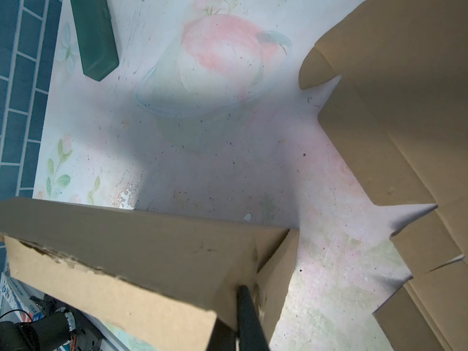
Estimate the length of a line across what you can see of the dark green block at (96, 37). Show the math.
Physical size ≈ 7.2 cm
Edges: (78, 41), (113, 35)
Size in the image = √((113 − 78)² + (41 − 35)²) = 36 px
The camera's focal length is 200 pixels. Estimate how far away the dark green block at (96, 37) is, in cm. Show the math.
Depth = focal length × physical size / size in the image = 200 × 7.2 / 36 = 40.0 cm
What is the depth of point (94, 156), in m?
0.412
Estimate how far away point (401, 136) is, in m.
0.206
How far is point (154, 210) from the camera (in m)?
0.344
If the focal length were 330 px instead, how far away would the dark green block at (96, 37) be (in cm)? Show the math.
Depth = focal length × physical size / size in the image = 330 × 7.2 / 36 = 66.0 cm
